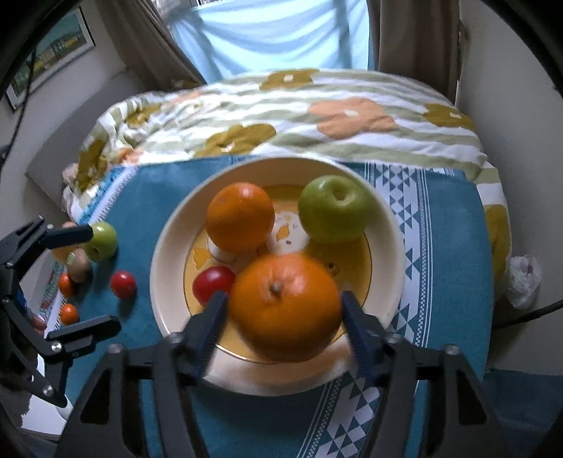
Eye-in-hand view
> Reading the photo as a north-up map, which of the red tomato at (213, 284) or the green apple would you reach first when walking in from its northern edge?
the green apple
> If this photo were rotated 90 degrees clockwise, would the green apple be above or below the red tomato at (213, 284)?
below
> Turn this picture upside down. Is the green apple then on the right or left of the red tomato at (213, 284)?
left
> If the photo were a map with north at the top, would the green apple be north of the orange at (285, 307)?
yes
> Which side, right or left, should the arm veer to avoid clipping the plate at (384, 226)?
left
